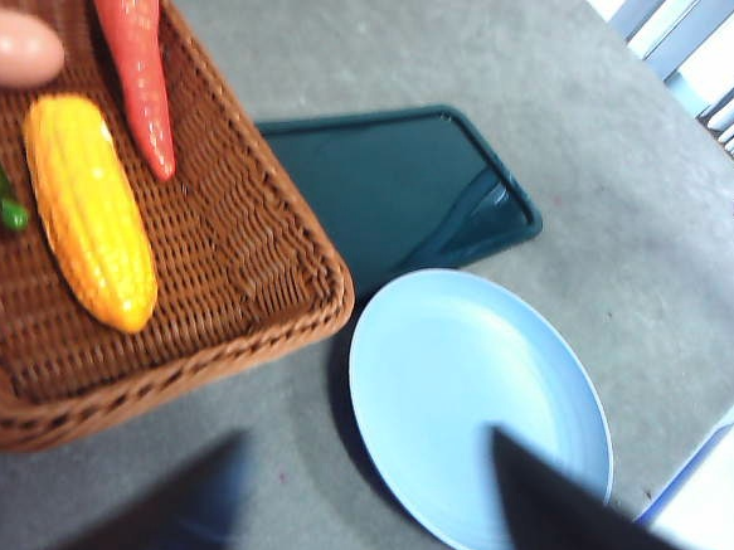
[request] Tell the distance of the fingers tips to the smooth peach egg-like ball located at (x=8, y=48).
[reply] approx. 337mm
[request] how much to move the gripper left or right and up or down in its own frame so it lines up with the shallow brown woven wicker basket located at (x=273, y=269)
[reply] 58mm to the left; 30mm down
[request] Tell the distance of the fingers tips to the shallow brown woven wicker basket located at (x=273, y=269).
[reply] approx. 230mm
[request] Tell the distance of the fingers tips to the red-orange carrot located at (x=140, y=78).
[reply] approx. 316mm
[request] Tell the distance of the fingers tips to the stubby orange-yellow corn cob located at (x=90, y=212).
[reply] approx. 221mm
